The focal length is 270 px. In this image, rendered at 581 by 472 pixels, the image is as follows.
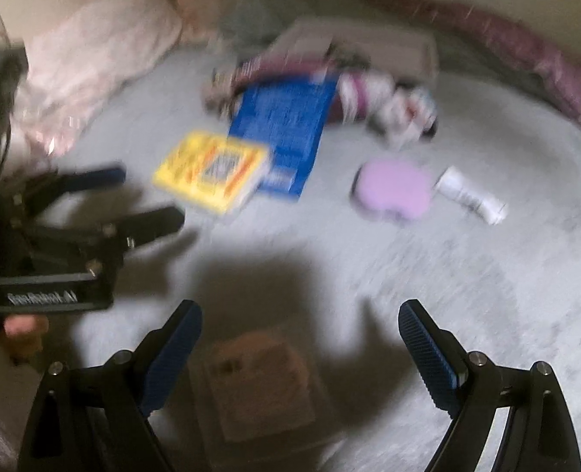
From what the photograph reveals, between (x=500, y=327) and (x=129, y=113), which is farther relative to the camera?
(x=129, y=113)

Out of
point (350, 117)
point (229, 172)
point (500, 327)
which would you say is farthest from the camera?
point (350, 117)

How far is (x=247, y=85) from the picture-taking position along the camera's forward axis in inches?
10.42

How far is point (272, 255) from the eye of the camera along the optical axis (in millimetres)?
191

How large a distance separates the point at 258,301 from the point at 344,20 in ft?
1.780

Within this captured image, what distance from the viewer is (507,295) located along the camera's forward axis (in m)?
0.149

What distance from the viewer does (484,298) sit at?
0.152 metres

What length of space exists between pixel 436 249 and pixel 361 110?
0.562 feet

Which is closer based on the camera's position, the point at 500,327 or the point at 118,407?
the point at 118,407

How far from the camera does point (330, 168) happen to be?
24.1 cm

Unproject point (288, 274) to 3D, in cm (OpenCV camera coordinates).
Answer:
(-0.1, 2.6, 18.2)

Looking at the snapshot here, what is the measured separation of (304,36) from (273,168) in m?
0.430

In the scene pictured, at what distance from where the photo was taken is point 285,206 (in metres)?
0.217

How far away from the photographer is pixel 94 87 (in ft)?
1.298

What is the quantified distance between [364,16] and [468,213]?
45.5cm

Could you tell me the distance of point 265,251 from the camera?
19.4 centimetres

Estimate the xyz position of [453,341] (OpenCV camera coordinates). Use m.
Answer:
(0.057, 0.038, 0.075)
